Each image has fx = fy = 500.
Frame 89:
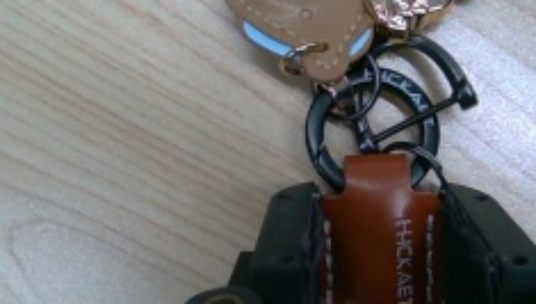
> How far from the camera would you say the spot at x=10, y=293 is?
Roughly 12.1 cm from the viewpoint.
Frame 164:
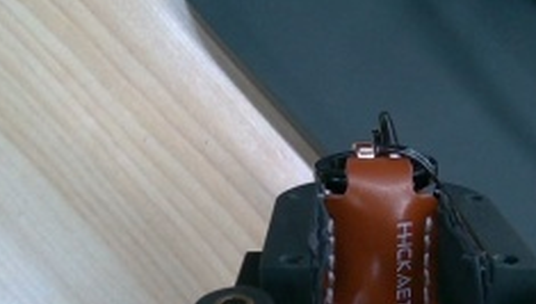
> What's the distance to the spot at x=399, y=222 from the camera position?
The camera is 9.0 cm from the spot at x=399, y=222.
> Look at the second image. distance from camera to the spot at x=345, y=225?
9.2 cm.
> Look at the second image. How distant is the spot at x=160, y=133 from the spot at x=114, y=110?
2.7 cm
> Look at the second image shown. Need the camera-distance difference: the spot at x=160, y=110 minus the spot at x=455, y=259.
Looks like 18.9 cm.
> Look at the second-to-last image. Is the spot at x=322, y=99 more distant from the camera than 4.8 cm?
yes
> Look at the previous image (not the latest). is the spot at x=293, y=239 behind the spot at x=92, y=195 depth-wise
no
